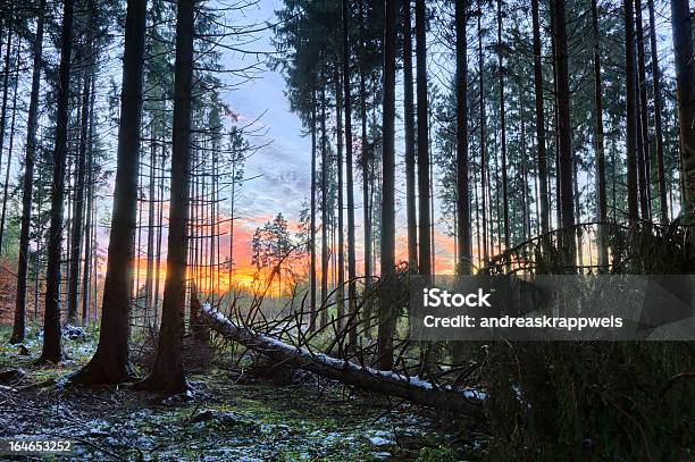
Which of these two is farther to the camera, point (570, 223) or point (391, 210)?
point (391, 210)

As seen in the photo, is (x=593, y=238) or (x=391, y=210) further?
(x=391, y=210)

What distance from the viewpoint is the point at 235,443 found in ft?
15.1

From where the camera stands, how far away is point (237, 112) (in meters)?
27.7

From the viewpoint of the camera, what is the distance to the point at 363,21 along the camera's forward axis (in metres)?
14.2

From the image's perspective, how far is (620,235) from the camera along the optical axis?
2.68m

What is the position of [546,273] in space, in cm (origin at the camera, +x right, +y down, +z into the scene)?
(123, 26, 274)

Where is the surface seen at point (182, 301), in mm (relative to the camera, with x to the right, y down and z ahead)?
(-2630, 1121, 7062)

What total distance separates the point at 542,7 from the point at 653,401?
15108 mm

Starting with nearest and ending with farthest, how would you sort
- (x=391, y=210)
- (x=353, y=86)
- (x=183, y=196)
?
(x=183, y=196)
(x=391, y=210)
(x=353, y=86)

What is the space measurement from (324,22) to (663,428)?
52.5ft

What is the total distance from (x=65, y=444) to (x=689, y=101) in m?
7.36

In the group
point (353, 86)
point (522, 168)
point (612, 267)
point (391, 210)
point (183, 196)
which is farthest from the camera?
point (522, 168)

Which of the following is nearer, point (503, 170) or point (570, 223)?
point (570, 223)

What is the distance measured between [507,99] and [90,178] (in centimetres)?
2169

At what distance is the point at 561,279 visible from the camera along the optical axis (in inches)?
108

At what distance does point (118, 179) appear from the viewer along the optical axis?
7602 mm

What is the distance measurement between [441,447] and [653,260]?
2.73m

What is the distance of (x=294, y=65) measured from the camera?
58.6 feet

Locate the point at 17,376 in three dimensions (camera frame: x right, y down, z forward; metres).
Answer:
(-5.63, 2.48, 7.58)

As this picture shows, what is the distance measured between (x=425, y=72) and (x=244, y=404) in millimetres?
8315

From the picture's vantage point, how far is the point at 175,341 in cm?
686

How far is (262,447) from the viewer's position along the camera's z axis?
14.7 ft
